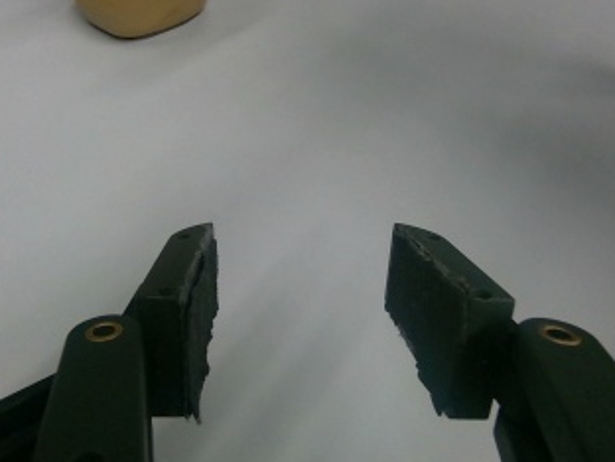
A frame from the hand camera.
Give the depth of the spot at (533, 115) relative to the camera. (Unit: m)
I'd estimate 0.291 m.
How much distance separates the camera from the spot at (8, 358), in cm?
The camera is 14.7 cm from the spot at (8, 358).
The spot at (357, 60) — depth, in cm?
Depth: 28.2 cm.
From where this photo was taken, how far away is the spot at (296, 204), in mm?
The spot at (296, 204) sits about 212 mm away.
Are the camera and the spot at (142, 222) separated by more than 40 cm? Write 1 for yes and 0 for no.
0
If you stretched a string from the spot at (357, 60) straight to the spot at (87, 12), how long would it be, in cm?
roughly 16.6 cm
